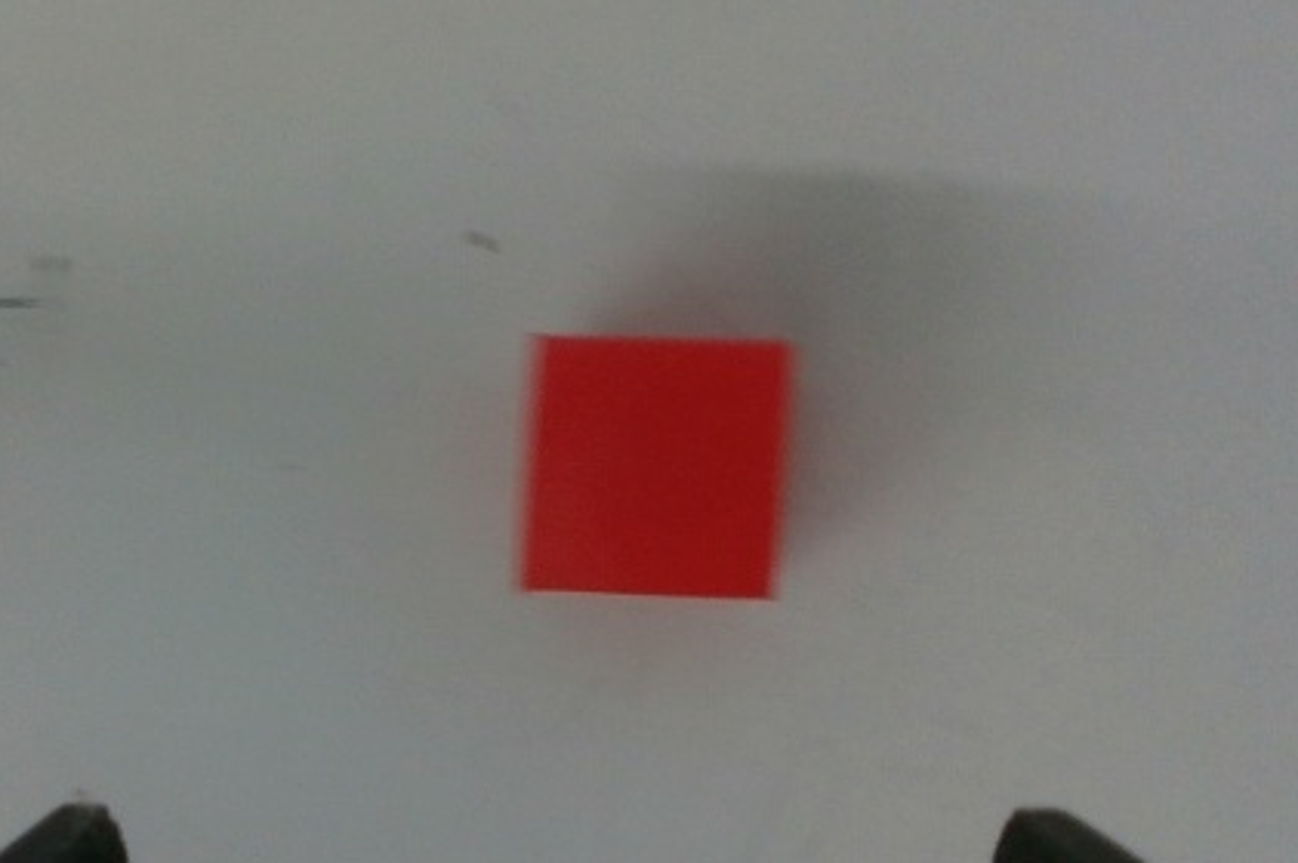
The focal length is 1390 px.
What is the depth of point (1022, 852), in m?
0.110
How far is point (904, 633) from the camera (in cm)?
31.1
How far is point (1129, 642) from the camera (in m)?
0.306
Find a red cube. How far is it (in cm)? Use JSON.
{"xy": [655, 411], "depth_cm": 26.5}
